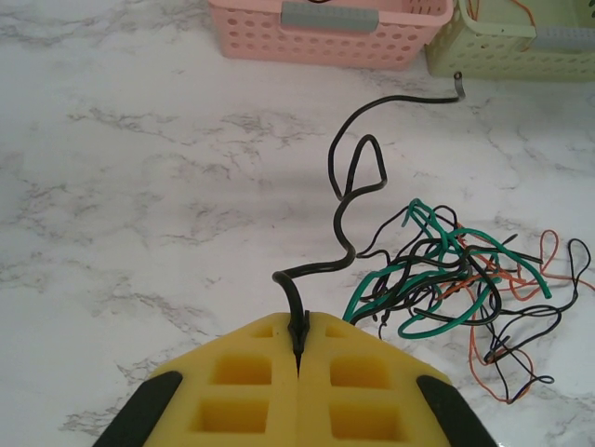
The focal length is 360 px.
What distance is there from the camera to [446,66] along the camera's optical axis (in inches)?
14.32

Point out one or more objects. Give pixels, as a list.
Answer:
- black cable [346,200]

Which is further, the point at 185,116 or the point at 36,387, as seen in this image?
the point at 185,116

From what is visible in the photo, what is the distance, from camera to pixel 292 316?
8.8 cm

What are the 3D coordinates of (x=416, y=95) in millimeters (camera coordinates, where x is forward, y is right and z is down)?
(376, 125, -132)

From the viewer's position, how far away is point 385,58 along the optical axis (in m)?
0.356

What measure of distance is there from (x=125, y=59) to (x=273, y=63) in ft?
0.480

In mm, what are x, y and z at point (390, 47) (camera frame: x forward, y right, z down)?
(339, 89, -164)

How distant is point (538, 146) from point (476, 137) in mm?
69

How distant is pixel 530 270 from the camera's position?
1.072ft

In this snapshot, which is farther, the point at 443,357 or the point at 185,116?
the point at 185,116

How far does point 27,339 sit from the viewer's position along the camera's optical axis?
0.935 feet

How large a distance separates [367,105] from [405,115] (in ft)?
0.132

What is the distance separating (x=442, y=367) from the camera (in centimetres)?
31.2

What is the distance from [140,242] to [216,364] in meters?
0.269

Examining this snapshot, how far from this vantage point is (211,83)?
35.6cm

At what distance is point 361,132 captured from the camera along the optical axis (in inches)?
14.15

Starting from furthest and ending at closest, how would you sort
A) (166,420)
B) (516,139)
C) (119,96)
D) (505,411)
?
(516,139) → (119,96) → (505,411) → (166,420)
